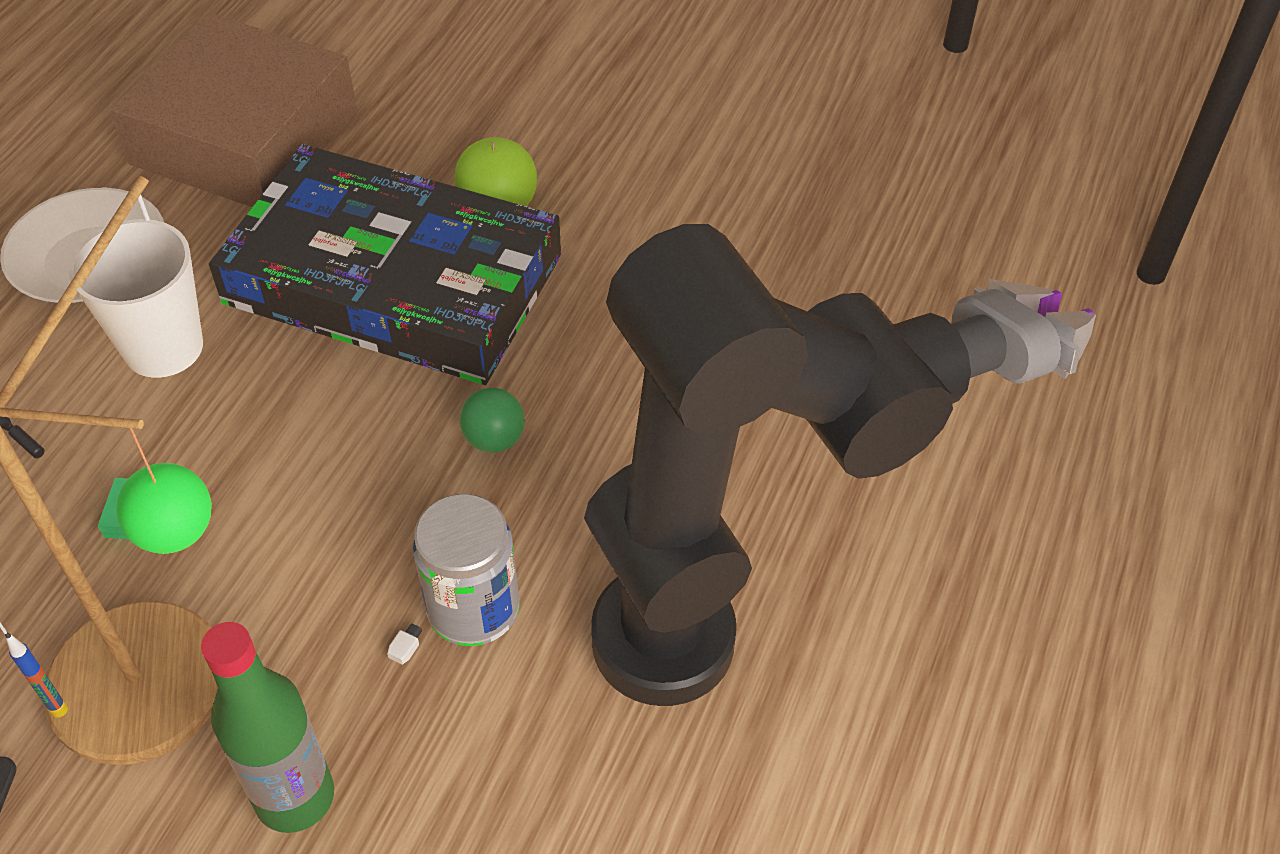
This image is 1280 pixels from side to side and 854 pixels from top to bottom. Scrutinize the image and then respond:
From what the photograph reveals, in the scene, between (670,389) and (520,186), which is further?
(520,186)

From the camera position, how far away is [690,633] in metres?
1.094

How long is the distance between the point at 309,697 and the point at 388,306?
0.365m

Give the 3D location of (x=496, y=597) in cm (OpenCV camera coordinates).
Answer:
(-11.0, 13.1, 111.2)

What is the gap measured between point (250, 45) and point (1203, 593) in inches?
41.90

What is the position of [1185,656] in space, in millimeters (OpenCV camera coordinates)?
(436, 183, 1158)

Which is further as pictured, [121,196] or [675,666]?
[121,196]

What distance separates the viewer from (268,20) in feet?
5.398

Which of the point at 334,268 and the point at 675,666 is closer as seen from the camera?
the point at 675,666

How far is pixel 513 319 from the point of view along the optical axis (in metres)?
1.340

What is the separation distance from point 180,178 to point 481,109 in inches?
12.62

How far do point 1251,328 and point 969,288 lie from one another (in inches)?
10.43

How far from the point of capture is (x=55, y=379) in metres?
1.324

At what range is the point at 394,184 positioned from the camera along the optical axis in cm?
140.2

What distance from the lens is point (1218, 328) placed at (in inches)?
53.94

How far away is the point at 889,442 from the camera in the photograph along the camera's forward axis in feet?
3.183

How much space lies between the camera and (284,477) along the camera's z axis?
1.259 meters

